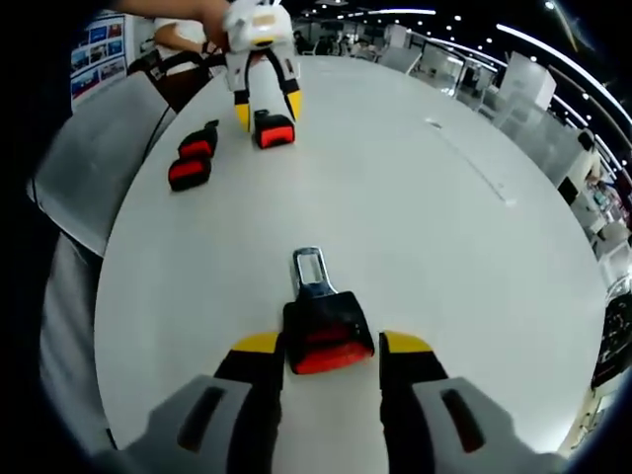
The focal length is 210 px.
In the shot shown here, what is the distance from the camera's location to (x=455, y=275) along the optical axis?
0.165 metres

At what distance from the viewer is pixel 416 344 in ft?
0.273

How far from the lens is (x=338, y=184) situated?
0.719ft

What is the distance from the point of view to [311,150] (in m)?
0.256

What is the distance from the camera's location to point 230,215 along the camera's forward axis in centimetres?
18.7

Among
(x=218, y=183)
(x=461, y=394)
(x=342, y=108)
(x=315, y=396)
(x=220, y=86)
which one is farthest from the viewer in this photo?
(x=220, y=86)

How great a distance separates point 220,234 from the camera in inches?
6.87

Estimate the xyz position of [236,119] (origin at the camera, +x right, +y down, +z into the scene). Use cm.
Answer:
(-15.9, -22.7, 31.7)

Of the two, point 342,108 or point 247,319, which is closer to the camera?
point 247,319

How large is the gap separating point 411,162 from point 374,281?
19.4 cm

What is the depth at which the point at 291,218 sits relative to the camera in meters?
0.189

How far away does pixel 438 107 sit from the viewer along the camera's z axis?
19.73 inches

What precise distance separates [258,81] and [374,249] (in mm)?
692

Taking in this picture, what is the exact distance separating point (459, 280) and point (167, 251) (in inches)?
10.88

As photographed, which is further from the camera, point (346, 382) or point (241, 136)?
point (241, 136)

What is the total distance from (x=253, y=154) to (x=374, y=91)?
1.555 feet

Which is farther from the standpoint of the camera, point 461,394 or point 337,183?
point 337,183

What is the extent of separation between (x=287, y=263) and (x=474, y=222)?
0.725 ft

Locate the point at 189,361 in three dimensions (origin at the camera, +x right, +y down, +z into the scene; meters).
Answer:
(-0.097, 0.087, 0.111)

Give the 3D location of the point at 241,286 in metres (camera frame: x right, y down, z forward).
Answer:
(-0.062, 0.034, 0.149)

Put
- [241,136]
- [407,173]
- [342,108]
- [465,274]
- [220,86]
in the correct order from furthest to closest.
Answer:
[220,86] → [342,108] → [241,136] → [407,173] → [465,274]

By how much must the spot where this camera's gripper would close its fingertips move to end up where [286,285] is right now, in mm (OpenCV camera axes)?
(-30, -29, 27)

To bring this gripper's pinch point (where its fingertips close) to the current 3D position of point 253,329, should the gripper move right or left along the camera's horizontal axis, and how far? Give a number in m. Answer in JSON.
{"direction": "left", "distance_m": 0.052}

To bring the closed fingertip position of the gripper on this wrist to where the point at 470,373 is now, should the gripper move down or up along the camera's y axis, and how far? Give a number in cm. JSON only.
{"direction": "down", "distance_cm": 4.6}

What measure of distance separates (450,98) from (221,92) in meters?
0.982

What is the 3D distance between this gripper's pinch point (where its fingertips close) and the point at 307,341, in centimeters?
2.3

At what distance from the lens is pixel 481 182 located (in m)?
0.262
